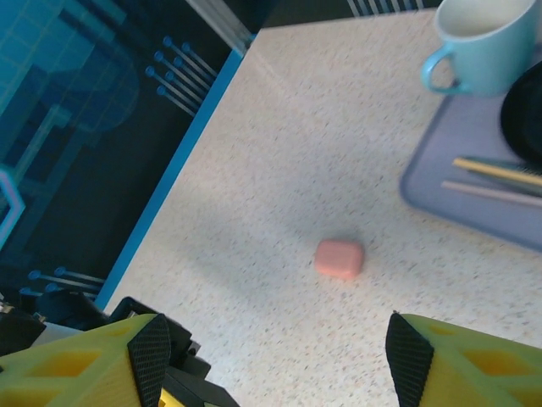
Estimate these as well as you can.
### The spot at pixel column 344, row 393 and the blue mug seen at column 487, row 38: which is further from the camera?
The spot at pixel column 344, row 393 is more distant.

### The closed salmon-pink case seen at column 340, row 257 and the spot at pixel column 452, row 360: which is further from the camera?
The closed salmon-pink case seen at column 340, row 257 is more distant.

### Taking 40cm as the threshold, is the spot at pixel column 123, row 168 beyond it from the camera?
yes

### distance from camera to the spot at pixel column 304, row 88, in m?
The spot at pixel column 304, row 88 sits about 0.573m away.

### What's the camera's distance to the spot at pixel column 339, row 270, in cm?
It's 38.5cm away.

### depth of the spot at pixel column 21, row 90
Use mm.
It's roughly 553mm from the lens.

